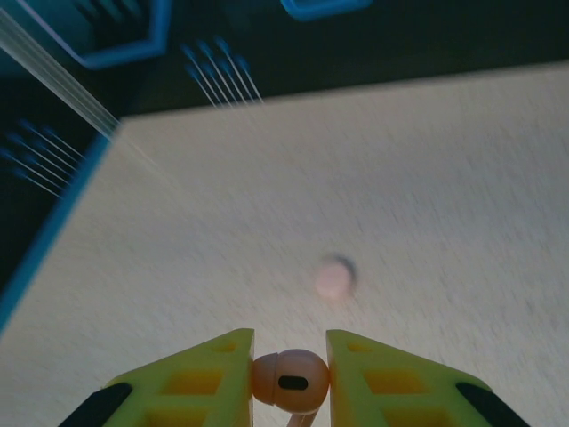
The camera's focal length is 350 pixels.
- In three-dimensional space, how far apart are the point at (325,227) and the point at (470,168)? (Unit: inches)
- I'd say 7.9 in.
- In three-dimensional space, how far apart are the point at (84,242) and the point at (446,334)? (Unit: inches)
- I'd say 24.8 in.
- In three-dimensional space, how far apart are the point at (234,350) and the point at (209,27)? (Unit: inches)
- I'd say 23.8 in.
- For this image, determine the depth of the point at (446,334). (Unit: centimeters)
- That's 36.1 cm.
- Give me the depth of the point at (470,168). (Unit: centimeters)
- Looks like 44.5 cm.
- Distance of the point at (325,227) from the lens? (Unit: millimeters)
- It's about 480 mm away.
